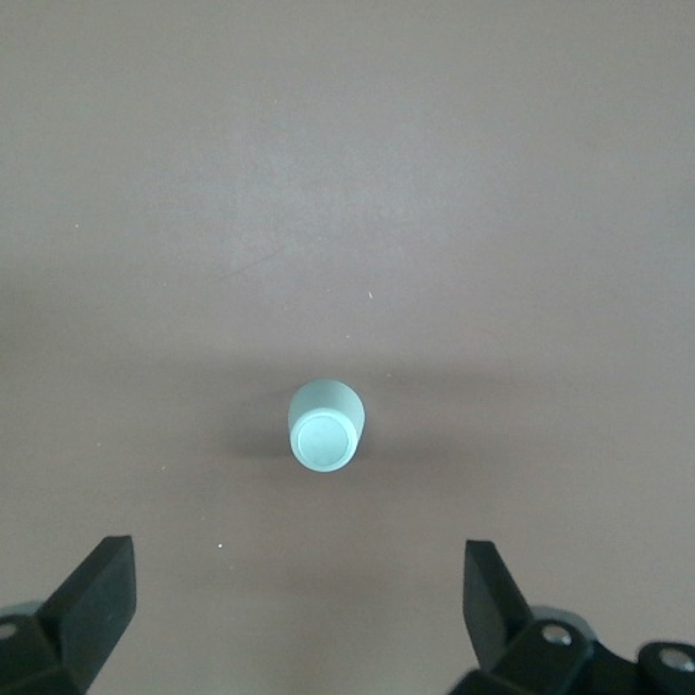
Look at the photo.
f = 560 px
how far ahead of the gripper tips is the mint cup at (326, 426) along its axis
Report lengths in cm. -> Approx. 30.8 centimeters.
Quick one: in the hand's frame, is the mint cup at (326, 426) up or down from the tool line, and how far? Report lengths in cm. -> 4.1 centimeters down.
